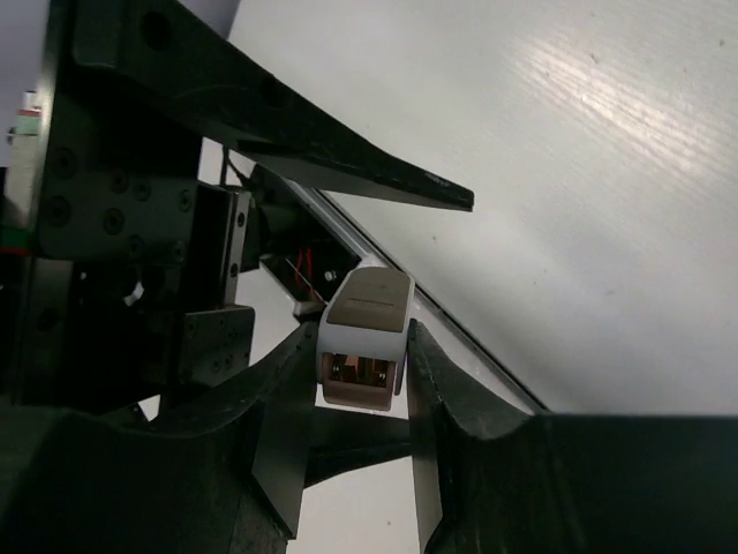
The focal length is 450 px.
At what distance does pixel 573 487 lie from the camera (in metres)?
0.032

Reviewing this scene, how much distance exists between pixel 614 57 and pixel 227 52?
0.320 metres

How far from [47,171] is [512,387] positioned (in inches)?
15.09

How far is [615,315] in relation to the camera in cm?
34.7

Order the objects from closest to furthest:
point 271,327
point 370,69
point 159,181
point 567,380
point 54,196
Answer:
point 54,196 < point 159,181 < point 567,380 < point 370,69 < point 271,327

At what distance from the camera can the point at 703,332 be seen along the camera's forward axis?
12.32 inches

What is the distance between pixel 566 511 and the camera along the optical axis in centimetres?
3.2

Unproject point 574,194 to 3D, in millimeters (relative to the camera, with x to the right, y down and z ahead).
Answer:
(154, -62, 355)

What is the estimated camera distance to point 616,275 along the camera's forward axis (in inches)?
13.51

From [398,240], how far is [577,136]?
7.52 inches

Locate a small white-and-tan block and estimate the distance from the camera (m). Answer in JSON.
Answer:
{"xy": [367, 323], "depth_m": 0.135}

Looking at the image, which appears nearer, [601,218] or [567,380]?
[601,218]

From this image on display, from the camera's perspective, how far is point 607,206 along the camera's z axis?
1.121 feet

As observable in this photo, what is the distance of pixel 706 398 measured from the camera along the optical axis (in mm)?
317

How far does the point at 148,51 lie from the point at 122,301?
7.0 cm

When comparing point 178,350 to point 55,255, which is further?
point 178,350

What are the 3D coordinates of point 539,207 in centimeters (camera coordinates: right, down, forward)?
(13.2, -5.5, 37.3)

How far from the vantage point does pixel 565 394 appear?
0.377m
